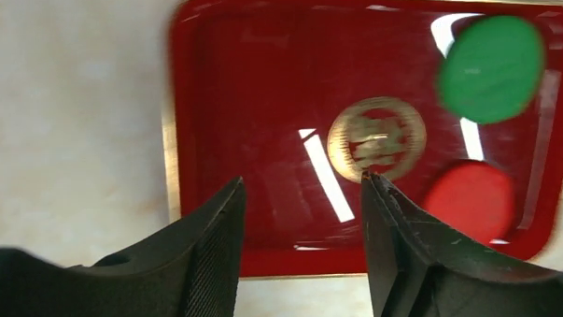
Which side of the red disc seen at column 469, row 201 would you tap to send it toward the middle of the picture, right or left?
right
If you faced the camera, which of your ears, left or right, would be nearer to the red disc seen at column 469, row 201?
left
